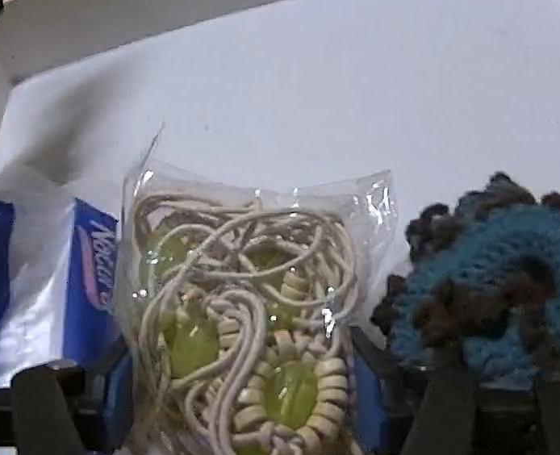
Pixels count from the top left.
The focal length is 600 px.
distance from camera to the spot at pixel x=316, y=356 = 0.128 m.
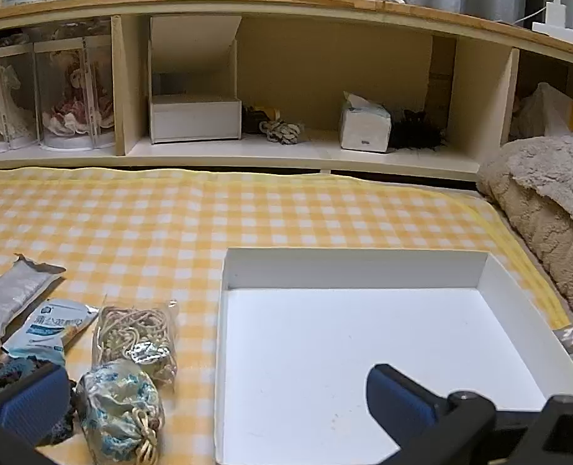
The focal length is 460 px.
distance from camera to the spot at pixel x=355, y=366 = 0.410 m.
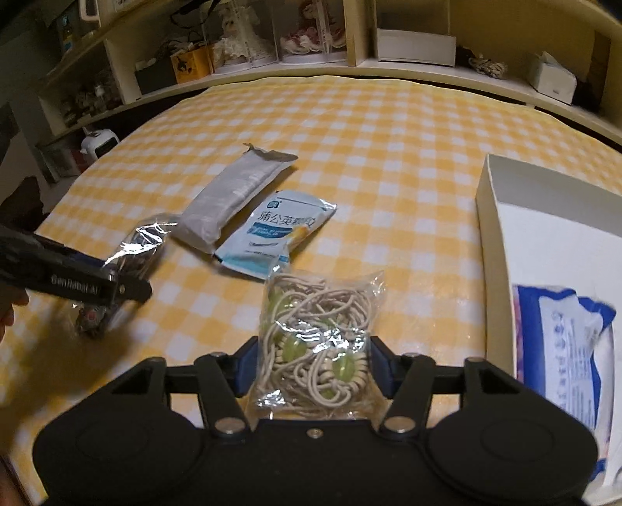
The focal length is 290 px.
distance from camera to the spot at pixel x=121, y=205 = 0.296 m.
